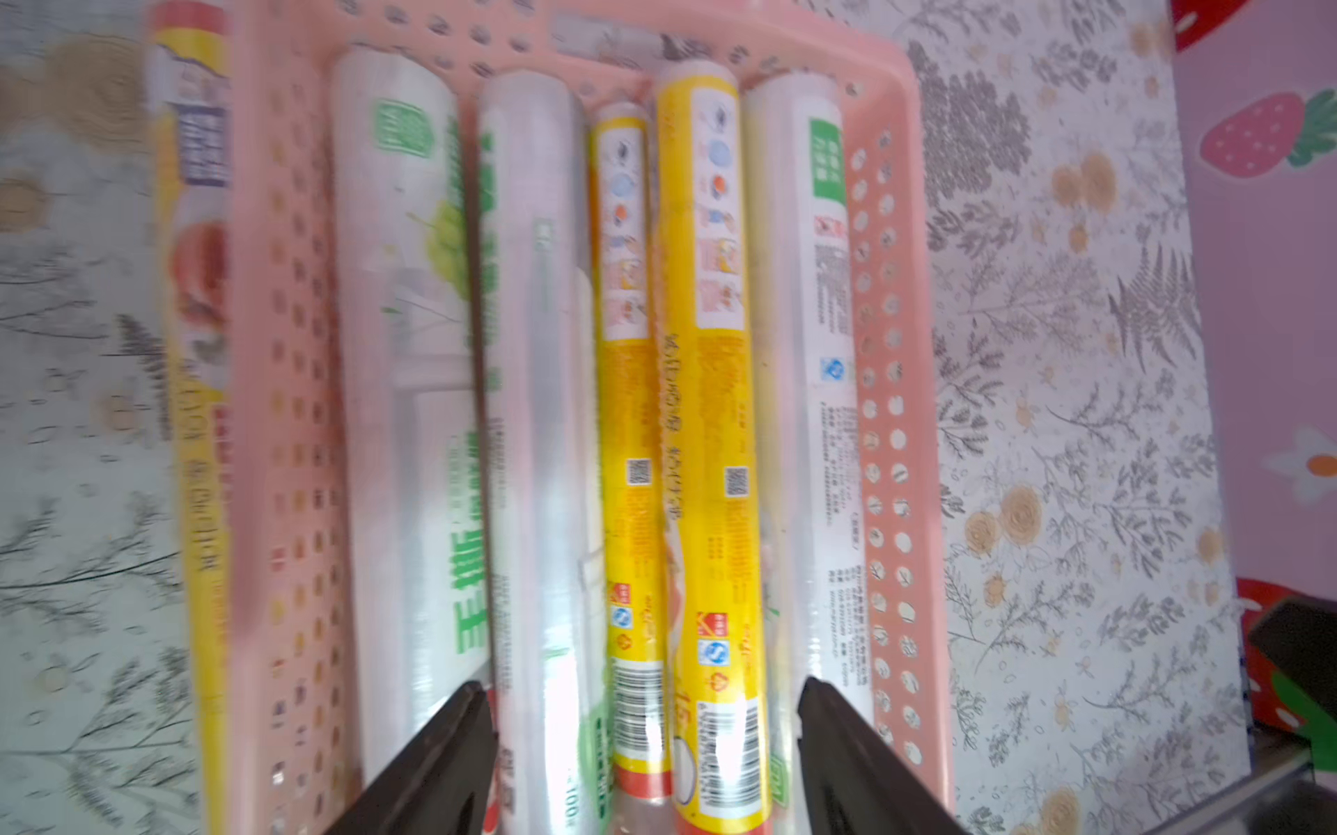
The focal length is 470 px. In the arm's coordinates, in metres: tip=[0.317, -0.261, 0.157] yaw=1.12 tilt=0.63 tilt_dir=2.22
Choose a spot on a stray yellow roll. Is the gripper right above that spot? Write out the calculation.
Stray yellow roll: at (191, 377)
Spot straight below the gripper: (575, 584)
Offset right in the picture: about -0.131 m
Offset up in the picture: about 0.074 m
Picture right, in the arm's axes = (cos(yaw), sin(yaw)) = (cos(1.12), sin(1.12)) = (0.436, 0.900)
Picture up, in the arm's axes = (-sin(yaw), cos(yaw)) = (-0.900, 0.436)
Move = offset right * picture right + offset up * picture up = -0.131 * (0.436, 0.900) + 0.074 * (-0.900, 0.436) = (-0.124, -0.086) m
Target = tip + move = (0.317, -0.261) + (-0.124, -0.086) = (0.193, -0.347) m
Distance to move = sqrt((-0.124)^2 + (-0.086)^2) = 0.151 m
Lined up (within 0.02 m)? 0.151 >= 0.02, so no
